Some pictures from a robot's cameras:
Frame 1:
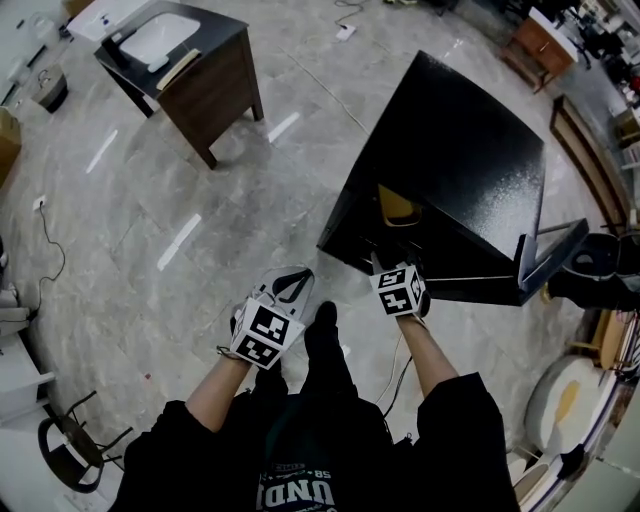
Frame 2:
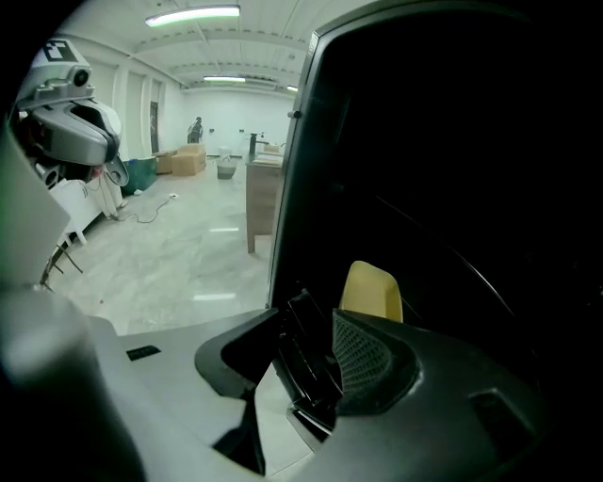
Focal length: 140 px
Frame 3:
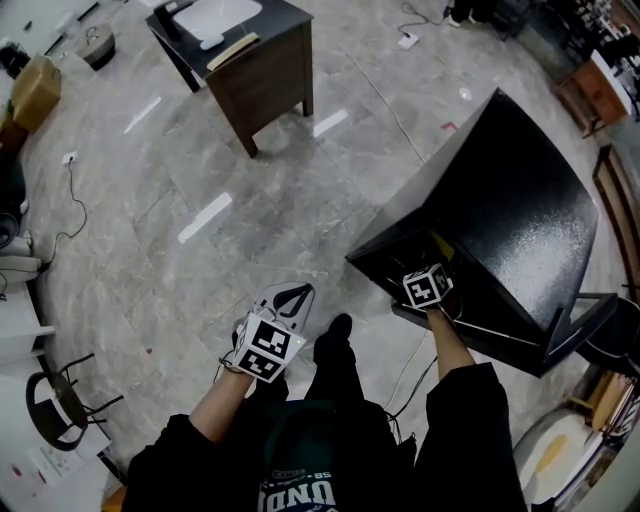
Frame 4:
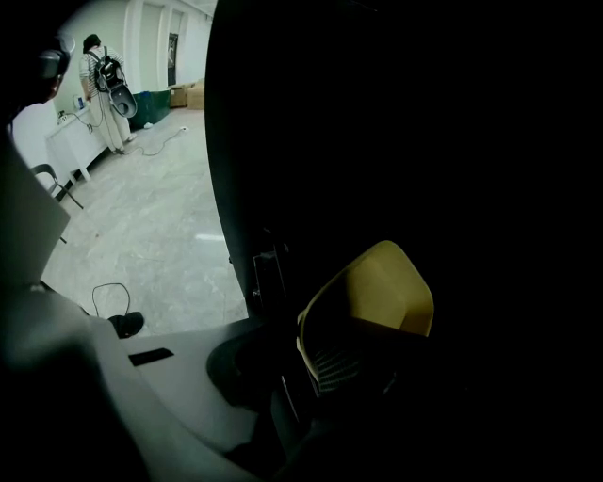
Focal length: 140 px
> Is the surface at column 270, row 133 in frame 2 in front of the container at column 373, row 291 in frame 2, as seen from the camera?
No.
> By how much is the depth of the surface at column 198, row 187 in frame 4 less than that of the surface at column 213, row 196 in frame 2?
0.95 m.
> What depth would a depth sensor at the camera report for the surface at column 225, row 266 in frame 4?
Roughly 0.78 m.
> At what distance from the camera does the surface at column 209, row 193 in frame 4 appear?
Roughly 0.99 m.
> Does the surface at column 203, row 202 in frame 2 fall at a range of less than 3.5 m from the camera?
Yes.
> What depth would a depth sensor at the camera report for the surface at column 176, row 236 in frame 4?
Roughly 0.75 m.
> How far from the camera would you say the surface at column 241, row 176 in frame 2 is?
Roughly 2.92 m.
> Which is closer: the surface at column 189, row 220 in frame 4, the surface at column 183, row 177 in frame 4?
The surface at column 189, row 220 in frame 4.
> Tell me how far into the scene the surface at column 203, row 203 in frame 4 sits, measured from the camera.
Roughly 0.93 m.
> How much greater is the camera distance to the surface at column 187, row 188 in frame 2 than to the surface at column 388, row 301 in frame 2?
Roughly 1.75 m.
